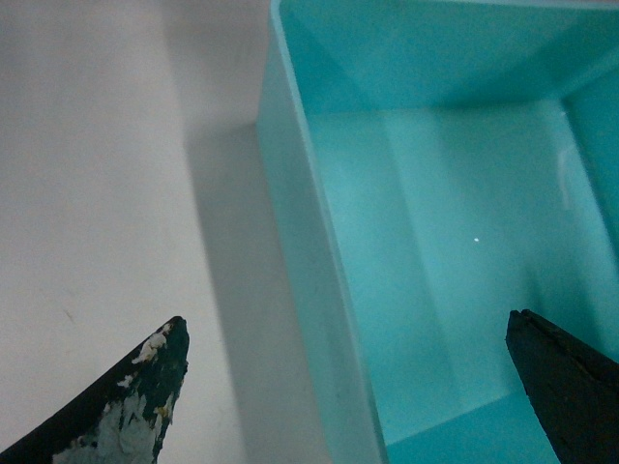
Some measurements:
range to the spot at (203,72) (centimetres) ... 25.0
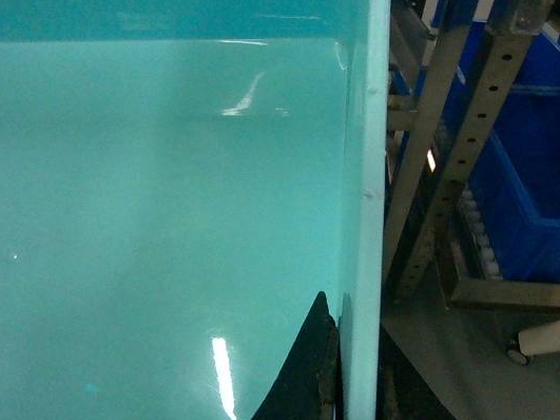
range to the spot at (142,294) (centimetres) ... 17.5
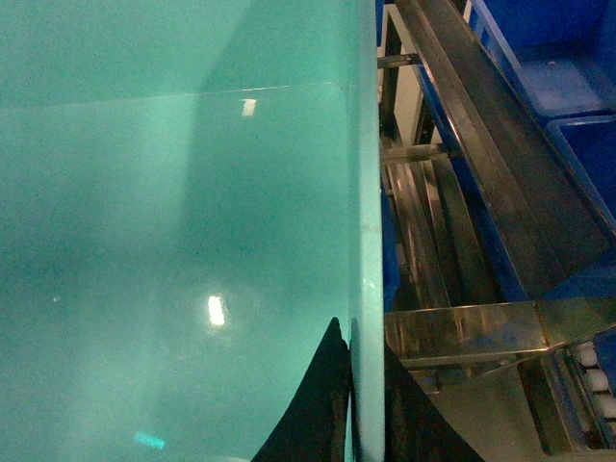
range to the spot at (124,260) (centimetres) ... 17.9
